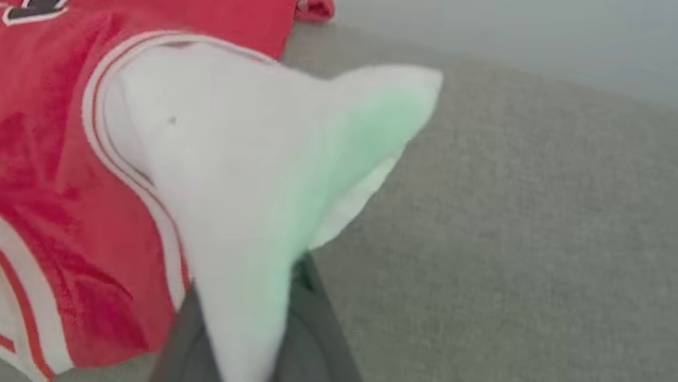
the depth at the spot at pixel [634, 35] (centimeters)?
41.8 cm

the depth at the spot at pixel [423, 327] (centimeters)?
22.0 cm

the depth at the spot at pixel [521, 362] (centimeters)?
22.3 cm

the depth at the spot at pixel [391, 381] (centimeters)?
20.8 cm

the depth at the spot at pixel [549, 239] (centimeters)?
25.1 cm

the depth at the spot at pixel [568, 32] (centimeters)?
42.1 cm

